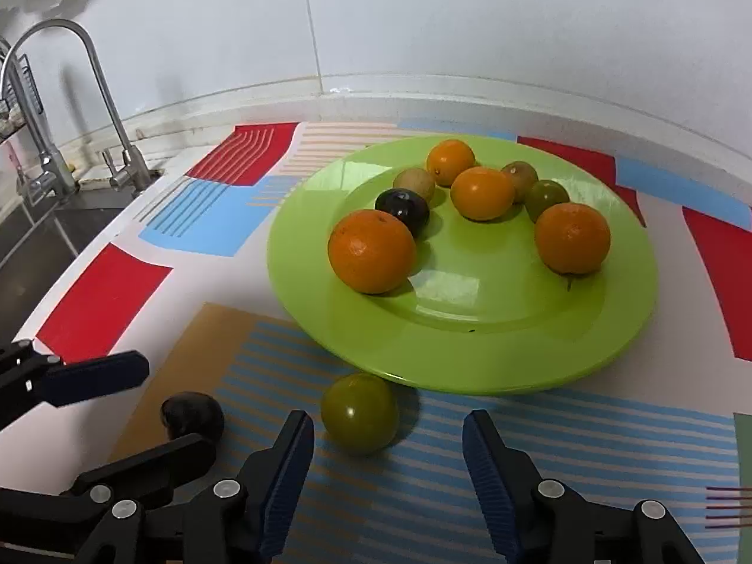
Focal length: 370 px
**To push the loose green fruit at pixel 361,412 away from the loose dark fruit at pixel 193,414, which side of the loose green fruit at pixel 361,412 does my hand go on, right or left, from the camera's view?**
left

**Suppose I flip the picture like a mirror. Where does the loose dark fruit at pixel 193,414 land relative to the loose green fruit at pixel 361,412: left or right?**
right

